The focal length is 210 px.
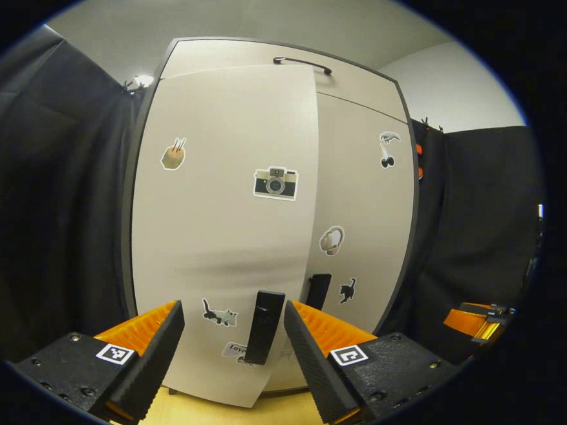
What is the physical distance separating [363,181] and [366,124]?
131 mm

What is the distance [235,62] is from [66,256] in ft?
2.745

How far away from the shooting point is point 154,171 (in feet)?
0.658

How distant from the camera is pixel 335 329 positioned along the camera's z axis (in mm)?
101

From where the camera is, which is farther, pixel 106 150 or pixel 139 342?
pixel 106 150

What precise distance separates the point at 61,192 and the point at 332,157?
0.785 meters

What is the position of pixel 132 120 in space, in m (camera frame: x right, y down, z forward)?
(-0.707, -0.534, 0.721)

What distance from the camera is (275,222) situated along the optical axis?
18.9cm

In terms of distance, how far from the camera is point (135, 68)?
0.586 meters

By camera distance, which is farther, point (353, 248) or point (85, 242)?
point (85, 242)

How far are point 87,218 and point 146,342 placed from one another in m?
0.800

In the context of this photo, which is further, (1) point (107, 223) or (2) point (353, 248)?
(1) point (107, 223)

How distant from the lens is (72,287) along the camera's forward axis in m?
0.404

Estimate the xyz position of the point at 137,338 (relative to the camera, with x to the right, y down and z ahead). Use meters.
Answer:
(-0.070, 0.076, 0.068)

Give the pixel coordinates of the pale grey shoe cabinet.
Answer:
(236, 49)

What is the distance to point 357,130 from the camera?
1.096ft

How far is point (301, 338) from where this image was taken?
9.9cm

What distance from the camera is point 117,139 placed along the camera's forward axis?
64.5cm
